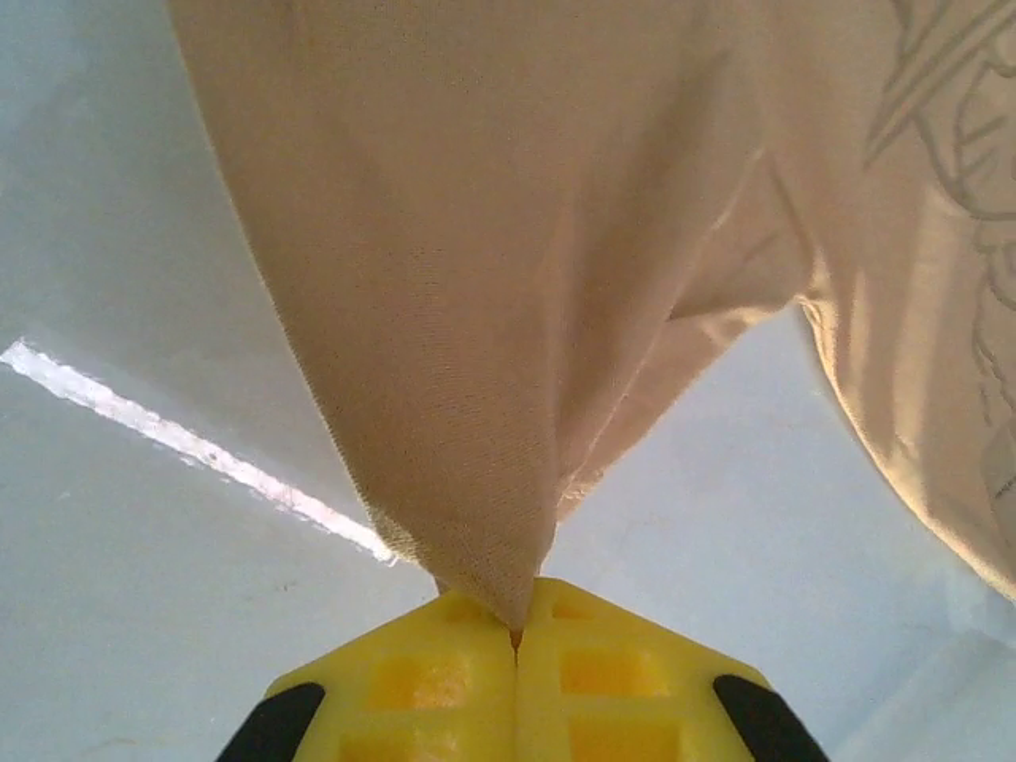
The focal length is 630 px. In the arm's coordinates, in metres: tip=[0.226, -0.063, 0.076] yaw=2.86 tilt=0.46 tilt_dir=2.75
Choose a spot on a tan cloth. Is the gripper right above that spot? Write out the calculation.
Tan cloth: at (519, 213)
Spot straight below the gripper: (400, 424)
Offset right in the image ≈ 0.029 m
Offset up in the image ≈ 0.044 m
Image right, in the arm's axes = (cos(yaw), sin(yaw)) = (cos(2.86), sin(2.86)) = (-0.961, 0.278)
Image up, in the arm's axes = (-sin(yaw), cos(yaw)) = (-0.278, -0.961)
Move = offset right × image right + offset up × image up = 0.029 × (-0.961, 0.278) + 0.044 × (-0.278, -0.961) = (-0.040, -0.034) m
Target = tip + move = (0.226, -0.063) + (-0.040, -0.034) = (0.186, -0.097) m
Distance to move = √((-0.040)² + (-0.034)²) = 0.052 m
Lined up (within 0.02 m)? 0.052 ≥ 0.02, so no
